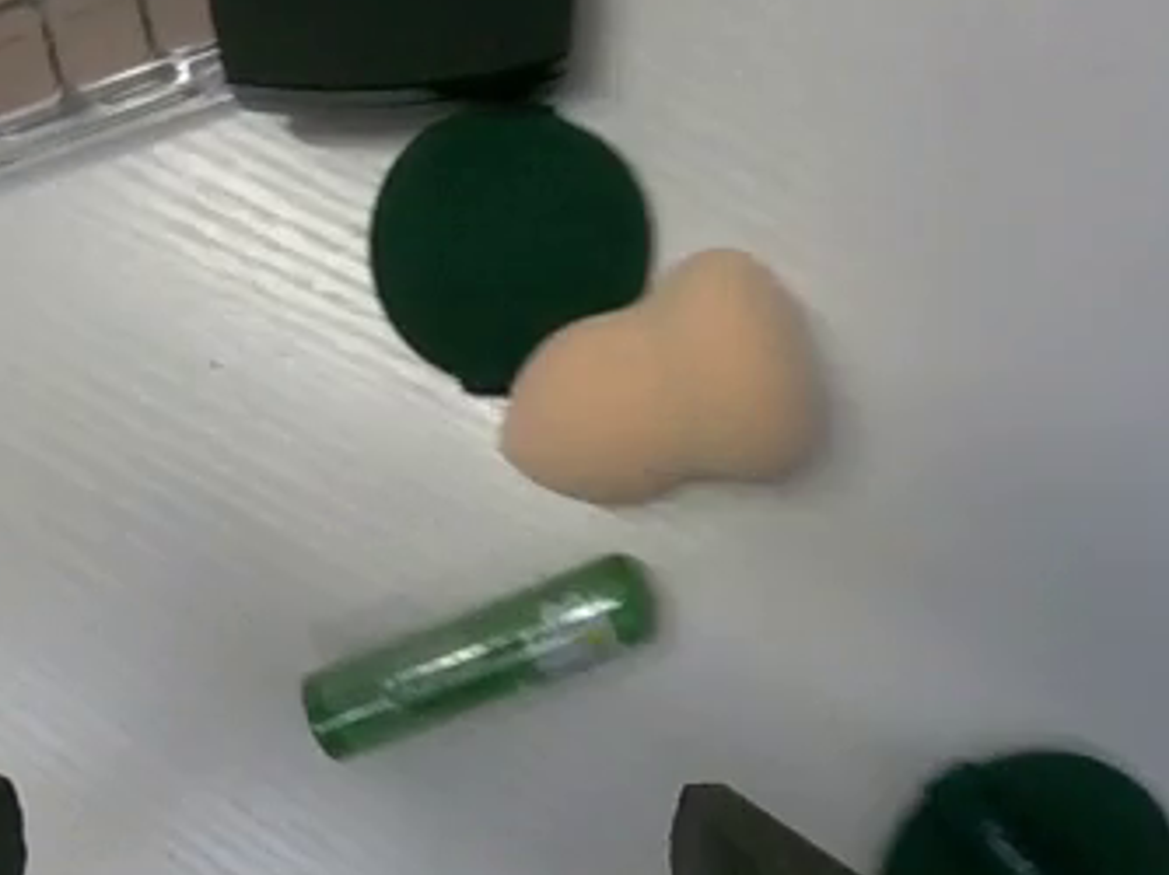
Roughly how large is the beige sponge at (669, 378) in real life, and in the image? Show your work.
Real span ~ 5.2 cm
Endpoints: (508, 406), (811, 354)
Apparent span = sqrt((811 - 508)**2 + (406 - 354)**2) = 307 px
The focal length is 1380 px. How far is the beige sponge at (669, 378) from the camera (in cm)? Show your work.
Distance from the camera = focal length * real span / apparent span = 1380 * 5.2 / 307 = 23.4 cm
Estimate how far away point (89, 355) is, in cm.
28.5
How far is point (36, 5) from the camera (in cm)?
27.0
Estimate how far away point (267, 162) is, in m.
0.27
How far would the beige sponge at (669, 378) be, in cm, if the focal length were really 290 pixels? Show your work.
Distance from the camera = focal length * real span / apparent span = 290 * 5.2 / 307 = 4.9 cm
